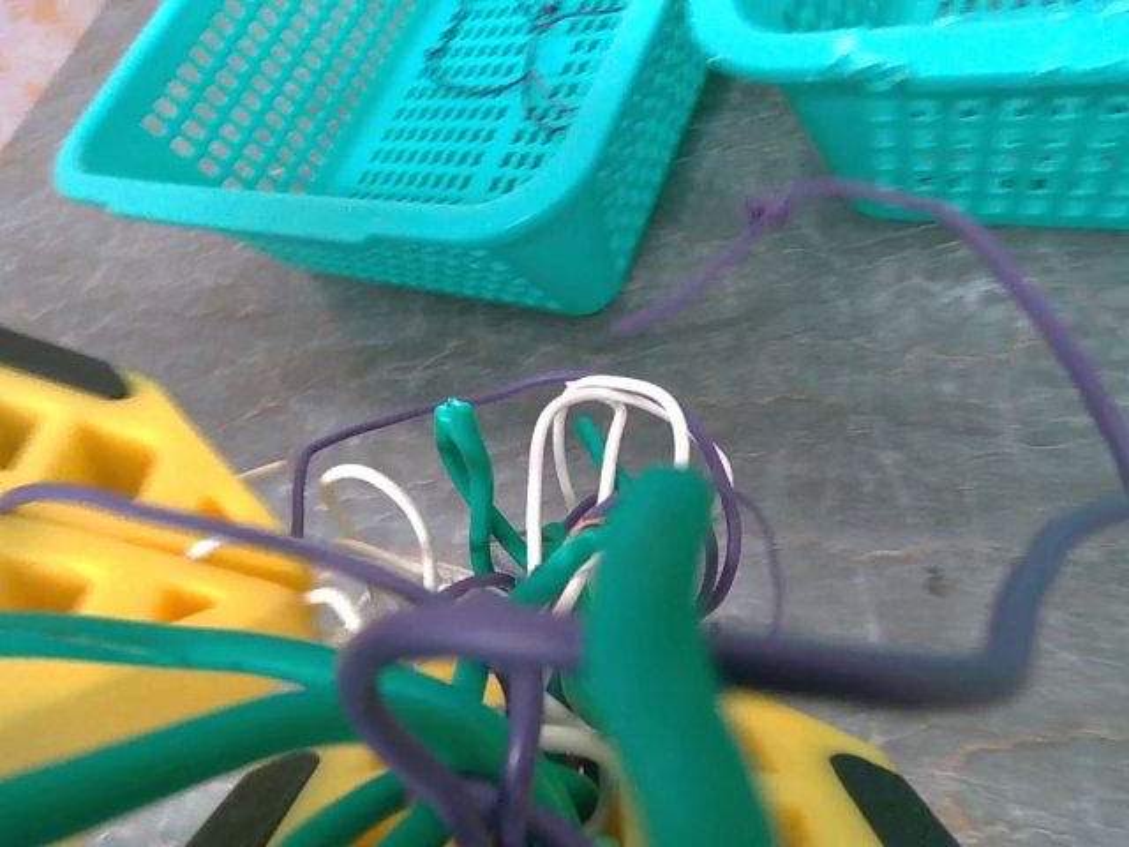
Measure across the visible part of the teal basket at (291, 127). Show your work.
Real span ≈ 25.8 cm
Edges: (60, 157), (672, 157)
Span in the image = 672 - 60 = 612 px
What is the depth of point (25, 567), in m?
0.07
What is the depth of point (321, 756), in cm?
6.4
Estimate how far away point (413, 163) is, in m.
0.37
